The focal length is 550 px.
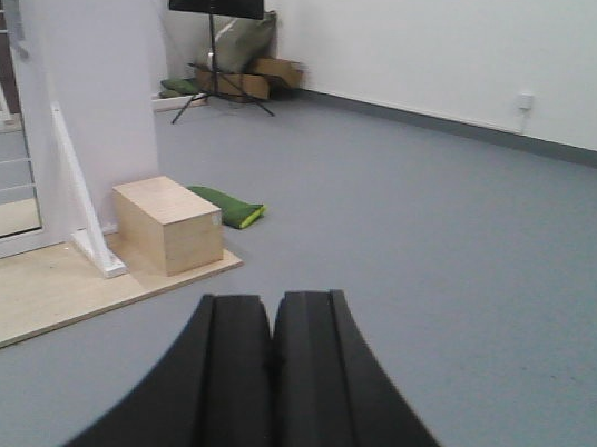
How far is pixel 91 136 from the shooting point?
6.991 ft

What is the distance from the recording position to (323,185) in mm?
2867

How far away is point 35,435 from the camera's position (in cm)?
130.2

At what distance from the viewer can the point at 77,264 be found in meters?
2.03

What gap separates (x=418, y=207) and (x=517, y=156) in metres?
1.01

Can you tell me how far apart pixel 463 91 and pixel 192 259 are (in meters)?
2.40

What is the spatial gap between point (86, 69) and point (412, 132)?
2335 mm

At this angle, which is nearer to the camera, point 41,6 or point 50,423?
point 50,423

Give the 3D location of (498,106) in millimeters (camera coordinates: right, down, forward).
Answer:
(1231, -729, 3467)

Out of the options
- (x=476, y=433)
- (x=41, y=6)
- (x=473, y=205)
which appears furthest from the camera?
(x=473, y=205)

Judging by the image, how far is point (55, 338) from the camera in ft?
5.39

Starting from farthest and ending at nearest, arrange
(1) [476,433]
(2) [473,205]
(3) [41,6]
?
(2) [473,205], (3) [41,6], (1) [476,433]

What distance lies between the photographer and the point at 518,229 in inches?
91.58

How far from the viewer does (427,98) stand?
12.652ft

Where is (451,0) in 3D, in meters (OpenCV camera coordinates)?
(0.968, -1.418, 3.504)

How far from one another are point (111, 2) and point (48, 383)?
137.5 centimetres

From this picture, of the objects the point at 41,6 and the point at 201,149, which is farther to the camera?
the point at 201,149

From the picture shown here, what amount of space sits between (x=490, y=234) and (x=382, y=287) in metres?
0.63

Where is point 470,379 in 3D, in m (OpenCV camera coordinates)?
(0.444, 0.405, 1.496)

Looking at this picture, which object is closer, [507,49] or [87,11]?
[87,11]

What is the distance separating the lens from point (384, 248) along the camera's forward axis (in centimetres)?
219.7

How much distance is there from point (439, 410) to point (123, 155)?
154.6 centimetres

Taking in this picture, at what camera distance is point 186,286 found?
1.93m
